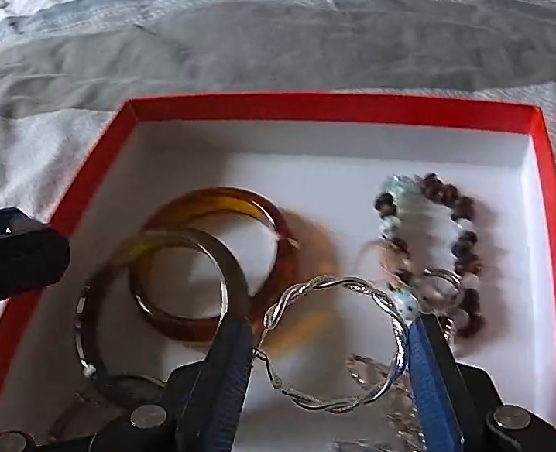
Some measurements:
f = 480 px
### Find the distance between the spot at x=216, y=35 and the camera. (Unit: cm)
I'd estimate 35.0 centimeters.

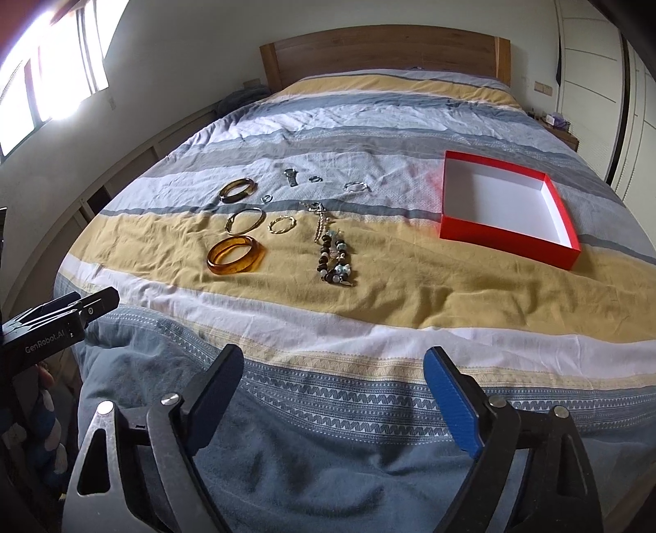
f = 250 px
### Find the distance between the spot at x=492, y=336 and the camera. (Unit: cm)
I'd estimate 19.9 centimeters.

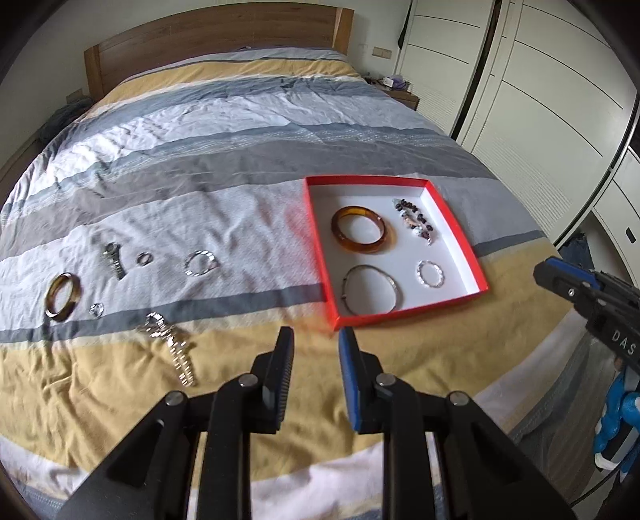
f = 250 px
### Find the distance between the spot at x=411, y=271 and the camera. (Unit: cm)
I'd estimate 29.9 centimeters.

